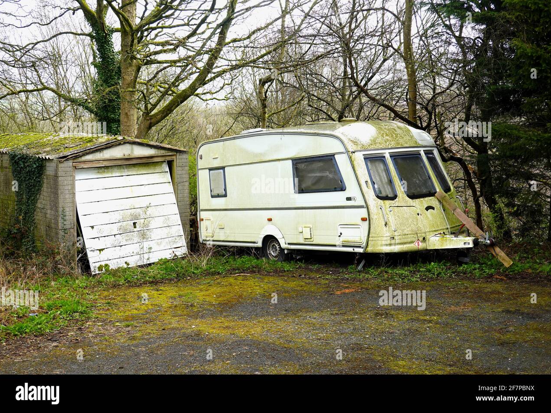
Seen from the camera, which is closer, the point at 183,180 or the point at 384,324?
the point at 384,324

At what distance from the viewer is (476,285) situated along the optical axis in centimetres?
894

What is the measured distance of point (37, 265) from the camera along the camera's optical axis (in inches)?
441

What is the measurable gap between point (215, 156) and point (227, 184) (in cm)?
81

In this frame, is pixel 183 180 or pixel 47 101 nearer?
pixel 183 180

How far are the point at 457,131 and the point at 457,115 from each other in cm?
76

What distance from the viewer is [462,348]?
6018 millimetres

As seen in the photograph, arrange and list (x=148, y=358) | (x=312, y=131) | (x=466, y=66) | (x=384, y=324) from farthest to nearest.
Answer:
(x=466, y=66)
(x=312, y=131)
(x=384, y=324)
(x=148, y=358)

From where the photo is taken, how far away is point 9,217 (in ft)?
46.0

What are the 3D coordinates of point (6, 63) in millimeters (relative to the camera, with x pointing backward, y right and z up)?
(-13203, -6426, 3424)

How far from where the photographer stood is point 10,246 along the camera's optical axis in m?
13.1

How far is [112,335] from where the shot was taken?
699 cm

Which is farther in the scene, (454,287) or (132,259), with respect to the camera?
(132,259)

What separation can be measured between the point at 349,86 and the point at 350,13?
1.72 meters

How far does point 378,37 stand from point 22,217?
9.65 m

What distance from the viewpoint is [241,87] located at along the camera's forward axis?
20.7 metres

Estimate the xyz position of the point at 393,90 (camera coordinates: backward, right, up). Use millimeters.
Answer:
(-14433, 3069, 3041)

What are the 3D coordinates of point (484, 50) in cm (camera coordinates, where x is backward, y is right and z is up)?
(-1266, 478, 358)

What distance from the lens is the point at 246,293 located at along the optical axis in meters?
9.34

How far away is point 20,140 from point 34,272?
229 inches

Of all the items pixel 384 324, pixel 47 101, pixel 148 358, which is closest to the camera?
pixel 148 358

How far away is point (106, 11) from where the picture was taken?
1713 cm
